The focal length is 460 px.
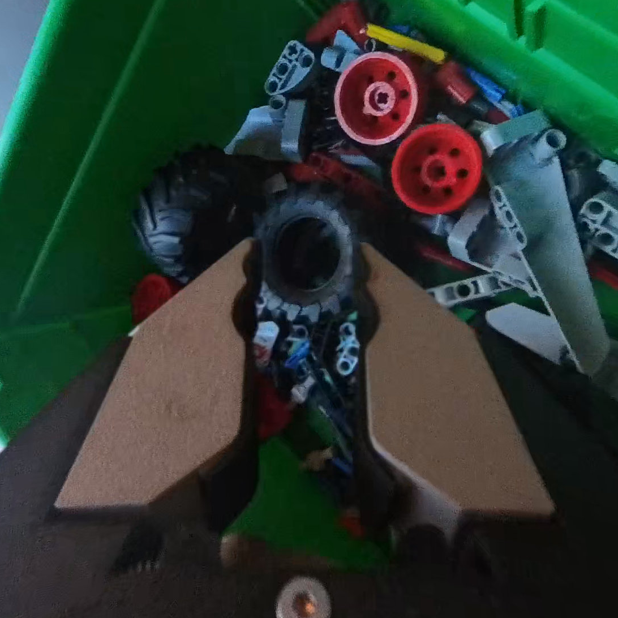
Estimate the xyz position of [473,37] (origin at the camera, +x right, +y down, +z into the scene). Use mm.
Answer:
(52, -86, 140)

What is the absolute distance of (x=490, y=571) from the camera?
0.059 metres

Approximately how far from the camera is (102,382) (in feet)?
0.275

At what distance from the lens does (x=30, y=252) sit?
17.3 cm

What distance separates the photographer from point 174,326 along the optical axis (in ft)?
0.317

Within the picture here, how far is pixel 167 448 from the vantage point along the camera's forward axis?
0.237 feet

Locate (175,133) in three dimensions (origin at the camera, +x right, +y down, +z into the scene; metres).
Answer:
(-0.053, -0.071, 0.178)

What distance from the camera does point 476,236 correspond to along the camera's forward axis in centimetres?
16.8

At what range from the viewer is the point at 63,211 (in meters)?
0.170

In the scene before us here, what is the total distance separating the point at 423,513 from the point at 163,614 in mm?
37

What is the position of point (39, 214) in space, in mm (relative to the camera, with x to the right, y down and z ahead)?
(-99, -35, 165)

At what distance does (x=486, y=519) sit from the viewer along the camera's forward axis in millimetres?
64

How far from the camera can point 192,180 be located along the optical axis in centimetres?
16.2
